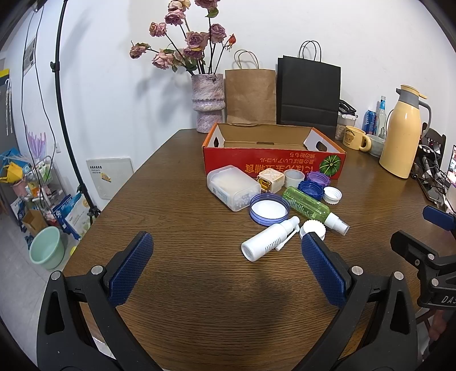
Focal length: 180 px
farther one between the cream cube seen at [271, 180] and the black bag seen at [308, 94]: black bag
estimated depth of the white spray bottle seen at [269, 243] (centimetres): 20
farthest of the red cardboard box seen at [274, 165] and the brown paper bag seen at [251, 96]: brown paper bag
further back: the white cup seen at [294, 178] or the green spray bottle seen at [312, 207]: white cup
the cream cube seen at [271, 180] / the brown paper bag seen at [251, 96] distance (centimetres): 46
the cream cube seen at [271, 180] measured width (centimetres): 6
